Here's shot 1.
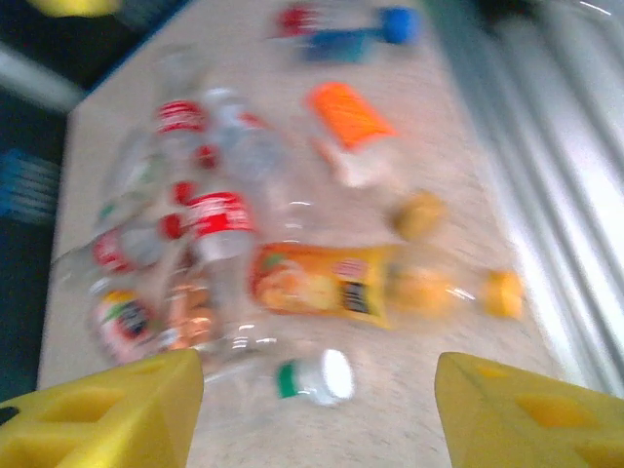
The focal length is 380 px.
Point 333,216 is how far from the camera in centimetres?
Approximately 36.4 cm.

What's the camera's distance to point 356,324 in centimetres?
Approximately 32.2 cm.

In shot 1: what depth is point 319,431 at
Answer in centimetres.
Approximately 31.5 cm.

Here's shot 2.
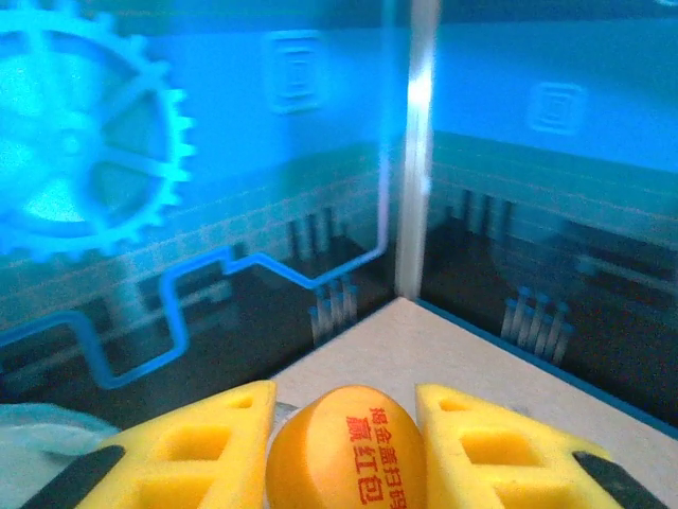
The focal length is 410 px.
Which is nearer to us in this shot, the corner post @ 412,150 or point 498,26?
Point 498,26.

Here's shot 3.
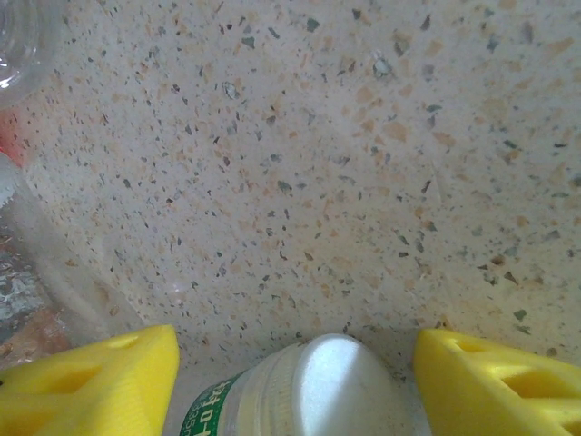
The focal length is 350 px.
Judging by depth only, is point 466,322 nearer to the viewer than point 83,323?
Yes.

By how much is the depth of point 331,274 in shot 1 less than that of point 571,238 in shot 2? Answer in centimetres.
42.6 cm.

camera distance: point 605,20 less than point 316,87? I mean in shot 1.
Yes.

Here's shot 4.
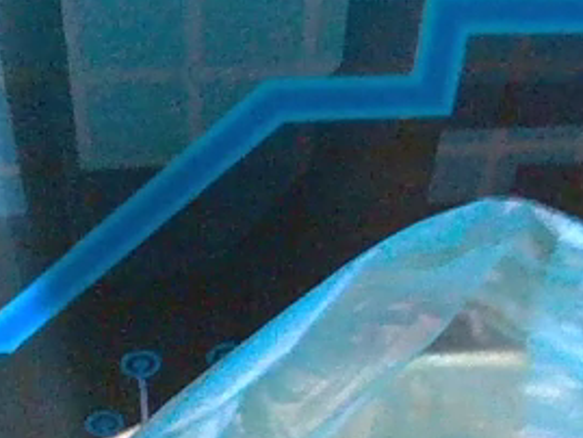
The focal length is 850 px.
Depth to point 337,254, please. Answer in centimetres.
Approximately 34.0 cm.

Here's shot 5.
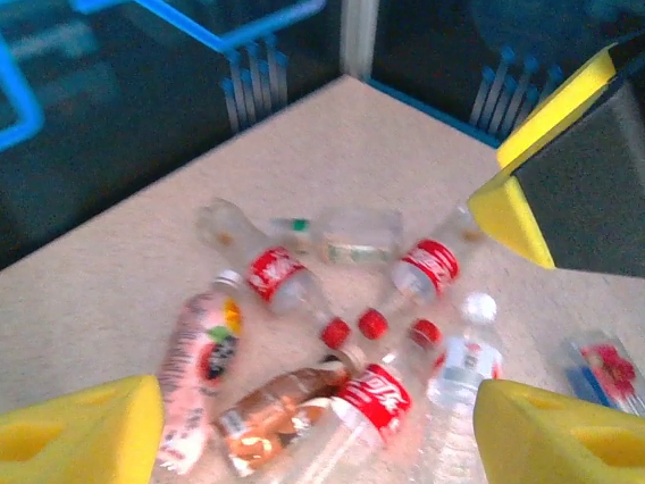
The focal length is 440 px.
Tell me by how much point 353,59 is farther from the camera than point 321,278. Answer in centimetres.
Approximately 28.6 cm.

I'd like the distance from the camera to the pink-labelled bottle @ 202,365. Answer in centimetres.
Approximately 41.4 cm.

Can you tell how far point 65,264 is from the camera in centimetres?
Approximately 55.4 cm.

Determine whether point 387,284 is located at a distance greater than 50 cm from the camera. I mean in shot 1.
No.

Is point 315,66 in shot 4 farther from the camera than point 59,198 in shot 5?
No.

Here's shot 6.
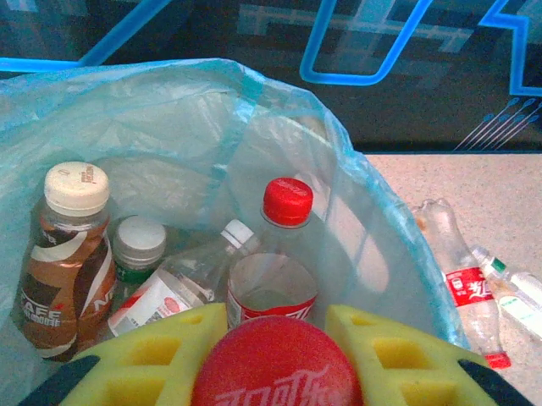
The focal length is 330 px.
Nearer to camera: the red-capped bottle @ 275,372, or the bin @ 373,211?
The red-capped bottle.

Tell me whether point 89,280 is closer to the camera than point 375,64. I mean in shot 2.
Yes.

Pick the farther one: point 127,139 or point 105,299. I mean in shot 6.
Point 105,299.

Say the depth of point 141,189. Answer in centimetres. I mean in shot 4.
Approximately 30.3 cm.

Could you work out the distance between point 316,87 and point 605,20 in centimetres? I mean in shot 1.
Approximately 25.8 cm.

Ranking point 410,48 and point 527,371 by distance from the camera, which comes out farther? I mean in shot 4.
Point 410,48.

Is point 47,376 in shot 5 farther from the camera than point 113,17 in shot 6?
Yes.

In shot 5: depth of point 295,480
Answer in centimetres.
Approximately 40.1 cm.

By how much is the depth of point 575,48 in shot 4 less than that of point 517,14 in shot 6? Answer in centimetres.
12.0 cm.

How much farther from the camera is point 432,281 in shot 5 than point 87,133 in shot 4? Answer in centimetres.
19.7 cm.

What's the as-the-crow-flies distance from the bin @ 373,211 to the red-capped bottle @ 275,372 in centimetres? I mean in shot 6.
Approximately 13.3 cm.

